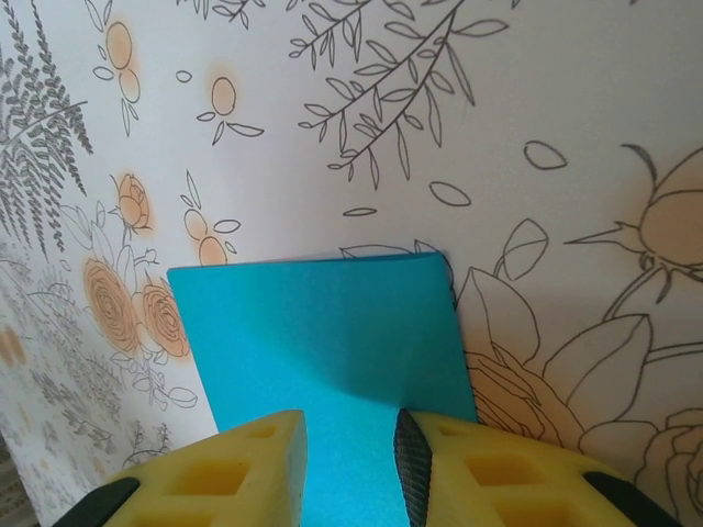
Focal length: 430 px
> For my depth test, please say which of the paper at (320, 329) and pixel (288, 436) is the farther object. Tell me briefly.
It's the paper at (320, 329).
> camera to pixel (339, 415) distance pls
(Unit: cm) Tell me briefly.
Around 10 centimeters.
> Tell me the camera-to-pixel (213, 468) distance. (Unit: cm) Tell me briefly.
Maybe 7 centimeters.
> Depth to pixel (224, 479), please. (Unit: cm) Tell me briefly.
About 7 centimeters.
